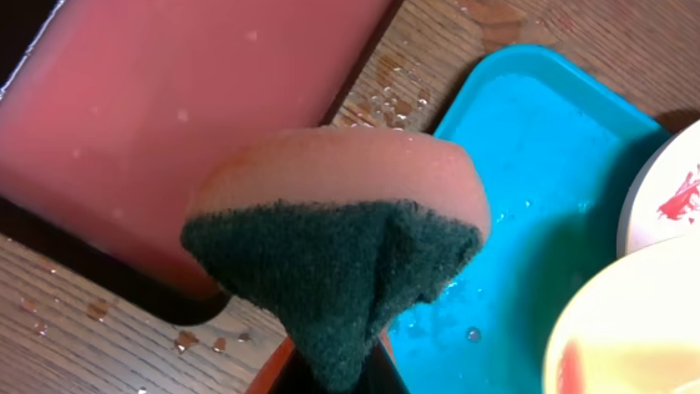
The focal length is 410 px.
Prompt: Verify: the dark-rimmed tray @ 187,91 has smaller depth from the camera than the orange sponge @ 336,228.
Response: No.

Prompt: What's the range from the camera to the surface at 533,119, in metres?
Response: 0.287

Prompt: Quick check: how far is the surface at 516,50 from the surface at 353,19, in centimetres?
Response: 11.0

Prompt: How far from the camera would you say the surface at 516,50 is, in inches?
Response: 10.7

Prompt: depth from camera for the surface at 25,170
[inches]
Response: 9.2

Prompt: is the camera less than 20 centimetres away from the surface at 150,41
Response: No.

